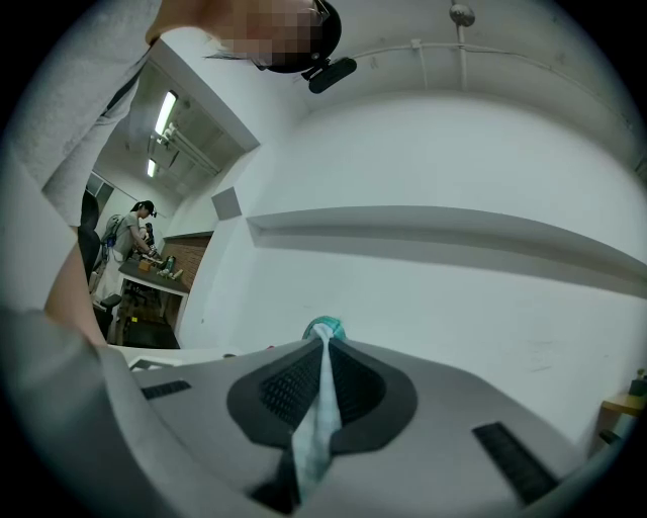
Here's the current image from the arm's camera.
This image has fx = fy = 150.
Query: checking depth order, the point at (348, 229) or the point at (459, 188) nearer the camera?
Result: the point at (459, 188)
Query: For this image, determine the depth of the point at (406, 176).
Result: approx. 0.56m
Query: How distant is the point at (260, 297) from the point at (406, 176)?
Result: approx. 0.97m
Query: In this photo, does the point at (253, 209) lie less than 1.4m from the point the shot was taken from?
Result: yes
